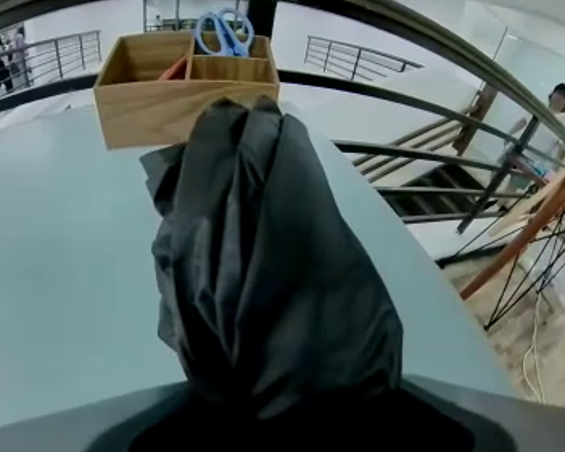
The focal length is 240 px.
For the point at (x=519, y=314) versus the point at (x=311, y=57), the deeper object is the point at (x=311, y=57).
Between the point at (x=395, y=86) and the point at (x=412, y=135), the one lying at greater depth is the point at (x=412, y=135).
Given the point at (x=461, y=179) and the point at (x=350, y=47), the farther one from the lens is the point at (x=350, y=47).
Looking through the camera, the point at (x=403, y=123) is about 7.7 ft away.
